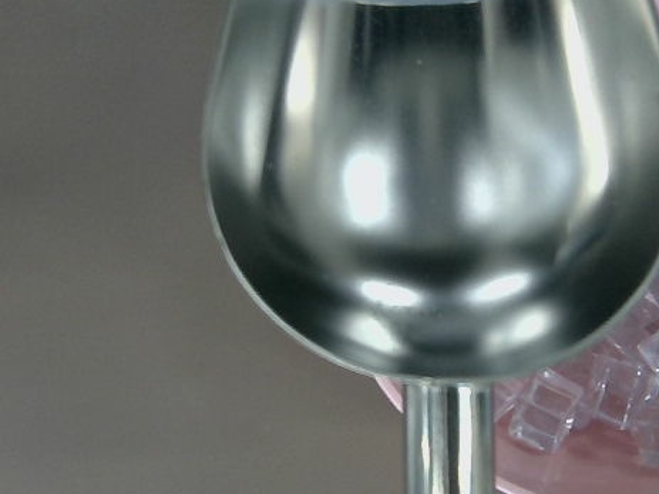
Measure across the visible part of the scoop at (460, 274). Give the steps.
Real span ≈ 8.2 cm
Edges: (236, 274), (649, 274)
Span in the image = 649 - 236 = 413 px
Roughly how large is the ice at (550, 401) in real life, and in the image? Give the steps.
Real span ≈ 2.9 cm
Edges: (529, 444), (562, 378)
Span in the image = √((562 - 529)² + (444 - 378)²) = 74 px
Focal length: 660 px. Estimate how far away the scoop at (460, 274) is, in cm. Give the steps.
Depth = focal length × real span / span in the image = 660 × 8.2 / 413 = 13.1 cm
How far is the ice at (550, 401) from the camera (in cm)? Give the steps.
Depth = focal length × real span / span in the image = 660 × 2.9 / 74 = 25.9 cm
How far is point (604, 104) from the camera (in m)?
0.14
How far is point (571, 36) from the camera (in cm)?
14.6
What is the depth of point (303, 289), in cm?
13.4
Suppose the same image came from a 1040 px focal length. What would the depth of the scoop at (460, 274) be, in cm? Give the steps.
Depth = focal length × real span / span in the image = 1040 × 8.2 / 413 = 20.6 cm
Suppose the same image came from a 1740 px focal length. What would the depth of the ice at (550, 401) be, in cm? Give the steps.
Depth = focal length × real span / span in the image = 1740 × 2.9 / 74 = 68.2 cm
